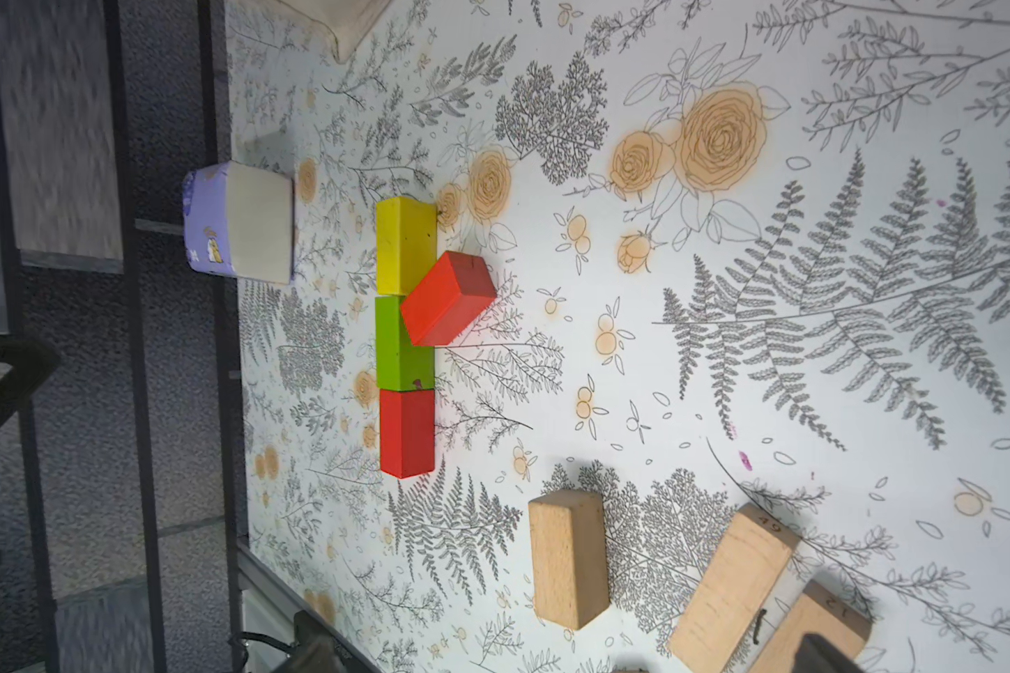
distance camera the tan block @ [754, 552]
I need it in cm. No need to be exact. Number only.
19
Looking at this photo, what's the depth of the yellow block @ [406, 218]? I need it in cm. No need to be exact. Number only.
31
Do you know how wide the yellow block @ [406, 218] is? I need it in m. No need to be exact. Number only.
0.04
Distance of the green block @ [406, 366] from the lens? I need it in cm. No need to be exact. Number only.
32
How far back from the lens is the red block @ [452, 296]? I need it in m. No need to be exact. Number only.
0.28
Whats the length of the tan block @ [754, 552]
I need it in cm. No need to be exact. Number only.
8
